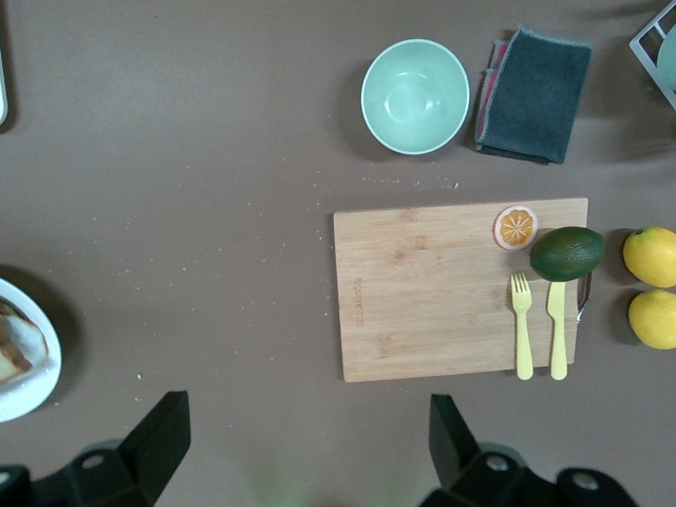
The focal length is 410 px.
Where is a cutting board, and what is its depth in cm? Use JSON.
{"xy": [424, 274], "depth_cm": 53.2}
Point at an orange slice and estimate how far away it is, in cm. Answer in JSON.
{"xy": [514, 227], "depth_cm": 51.9}
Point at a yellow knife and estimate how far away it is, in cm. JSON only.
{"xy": [557, 289], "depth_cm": 54.2}
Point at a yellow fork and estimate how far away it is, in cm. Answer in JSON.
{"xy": [522, 298], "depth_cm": 53.4}
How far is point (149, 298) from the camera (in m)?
0.54
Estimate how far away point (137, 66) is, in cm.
47.4
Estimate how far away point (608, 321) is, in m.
0.57
